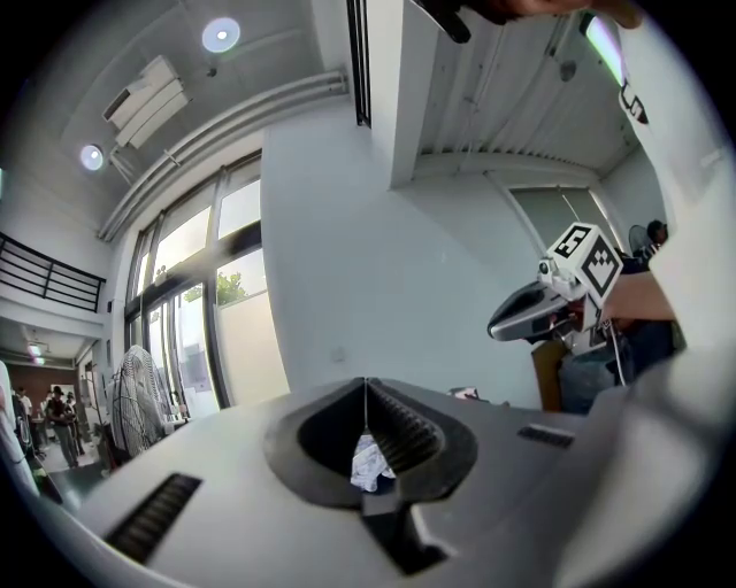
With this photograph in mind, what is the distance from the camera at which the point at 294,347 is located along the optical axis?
107.7 centimetres

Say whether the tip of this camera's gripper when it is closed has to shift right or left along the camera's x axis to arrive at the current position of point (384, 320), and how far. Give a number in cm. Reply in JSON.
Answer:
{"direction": "right", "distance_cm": 11.0}

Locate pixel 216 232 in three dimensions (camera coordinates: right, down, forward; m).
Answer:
(-1.885, -0.766, 1.728)

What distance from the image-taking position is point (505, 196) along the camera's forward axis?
1336 millimetres

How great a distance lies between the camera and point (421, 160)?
133.8 cm

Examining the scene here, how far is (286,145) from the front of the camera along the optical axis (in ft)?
5.262

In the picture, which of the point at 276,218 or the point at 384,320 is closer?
the point at 384,320

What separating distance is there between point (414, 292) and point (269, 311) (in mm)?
1274

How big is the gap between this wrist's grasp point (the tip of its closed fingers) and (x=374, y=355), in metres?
0.993

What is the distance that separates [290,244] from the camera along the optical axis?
125.6 centimetres

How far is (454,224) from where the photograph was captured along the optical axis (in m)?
1.235

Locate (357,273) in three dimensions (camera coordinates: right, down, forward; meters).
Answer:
(-0.061, -0.130, 1.167)

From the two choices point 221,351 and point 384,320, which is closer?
point 384,320

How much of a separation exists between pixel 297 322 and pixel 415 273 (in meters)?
0.864

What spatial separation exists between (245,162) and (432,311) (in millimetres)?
3518

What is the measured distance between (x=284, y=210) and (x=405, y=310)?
1.289 meters

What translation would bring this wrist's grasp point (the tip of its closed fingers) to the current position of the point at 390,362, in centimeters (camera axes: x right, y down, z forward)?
(14.3, 37.9, 91.8)

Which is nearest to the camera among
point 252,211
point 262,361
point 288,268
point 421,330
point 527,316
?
point 527,316

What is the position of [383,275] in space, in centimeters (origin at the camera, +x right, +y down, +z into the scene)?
(11.7, -12.1, 115.4)

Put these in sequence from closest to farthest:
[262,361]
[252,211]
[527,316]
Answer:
1. [527,316]
2. [262,361]
3. [252,211]

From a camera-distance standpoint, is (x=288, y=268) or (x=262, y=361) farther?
(x=262, y=361)

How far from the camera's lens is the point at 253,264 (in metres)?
1.641

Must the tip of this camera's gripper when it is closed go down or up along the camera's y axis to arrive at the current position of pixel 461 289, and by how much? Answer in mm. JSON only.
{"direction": "up", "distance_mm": 74}

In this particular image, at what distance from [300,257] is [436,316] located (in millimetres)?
1033

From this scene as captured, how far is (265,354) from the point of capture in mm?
1381

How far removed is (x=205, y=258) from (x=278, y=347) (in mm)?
1571

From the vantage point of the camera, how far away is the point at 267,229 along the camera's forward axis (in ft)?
4.296
